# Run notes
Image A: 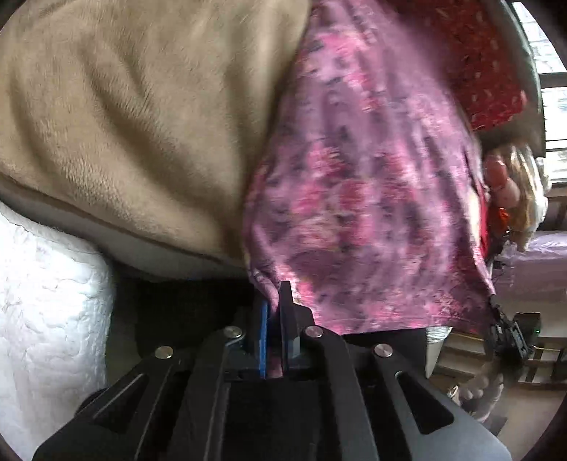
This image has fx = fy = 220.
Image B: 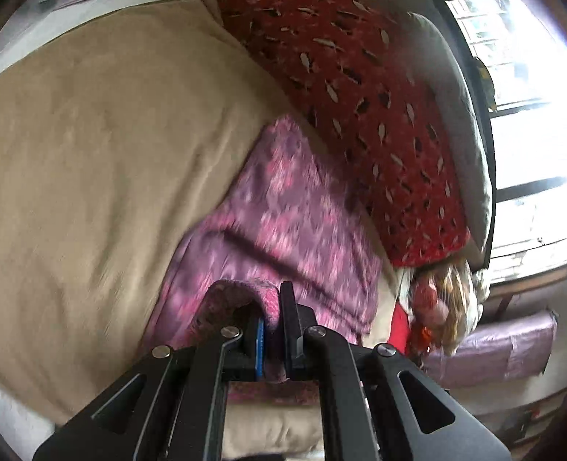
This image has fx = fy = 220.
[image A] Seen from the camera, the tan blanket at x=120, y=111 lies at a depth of 0.079 m.
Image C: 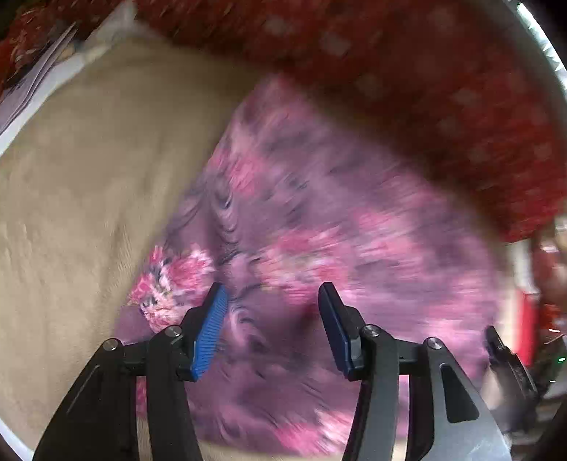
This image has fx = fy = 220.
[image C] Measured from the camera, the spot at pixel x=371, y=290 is 0.134 m away.
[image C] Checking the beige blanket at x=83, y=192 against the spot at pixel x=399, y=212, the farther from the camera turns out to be the spot at pixel x=399, y=212.
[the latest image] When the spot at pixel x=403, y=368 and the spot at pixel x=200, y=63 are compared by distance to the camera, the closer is the spot at pixel x=403, y=368.
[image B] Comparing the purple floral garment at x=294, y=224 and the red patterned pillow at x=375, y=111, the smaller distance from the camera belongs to the purple floral garment.
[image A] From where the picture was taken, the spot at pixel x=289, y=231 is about 0.125 m away.
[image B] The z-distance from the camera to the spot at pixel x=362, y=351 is 0.069 m.
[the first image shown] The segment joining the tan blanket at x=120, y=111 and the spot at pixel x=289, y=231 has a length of 0.114 m.
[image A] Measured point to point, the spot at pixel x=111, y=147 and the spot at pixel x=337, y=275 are 0.154 m apart.
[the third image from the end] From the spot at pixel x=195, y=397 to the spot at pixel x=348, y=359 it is 0.049 m.
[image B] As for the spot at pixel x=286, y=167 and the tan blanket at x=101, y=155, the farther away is the spot at pixel x=286, y=167.
